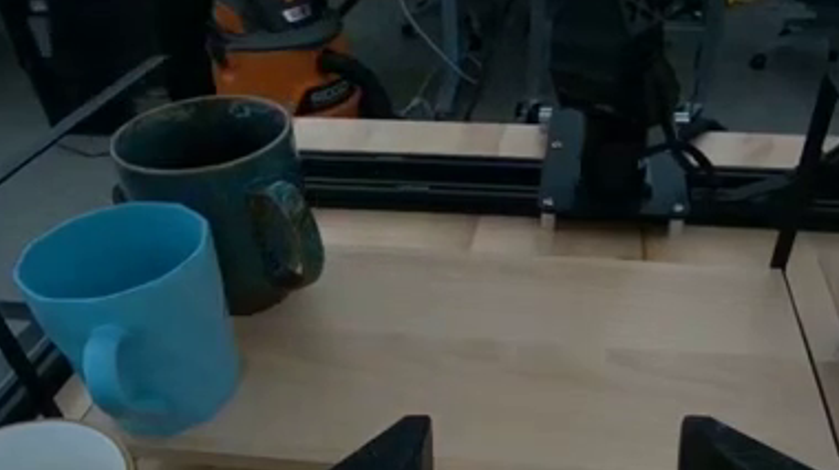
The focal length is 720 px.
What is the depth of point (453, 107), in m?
2.696
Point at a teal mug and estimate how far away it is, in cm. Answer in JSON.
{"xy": [193, 173], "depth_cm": 36.5}
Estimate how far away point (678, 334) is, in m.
0.434
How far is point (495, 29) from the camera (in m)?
3.199
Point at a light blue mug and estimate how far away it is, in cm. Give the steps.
Location: (118, 270)
Opposite edges: (102, 211), (156, 436)
Size in the image = √((156 − 102)² + (436 − 211)²) = 231 px
Real size ≈ 12.0 cm
Distance from the camera = focal length × real size ÷ size in the image = 720 × 12.0 ÷ 231 = 37.4 cm
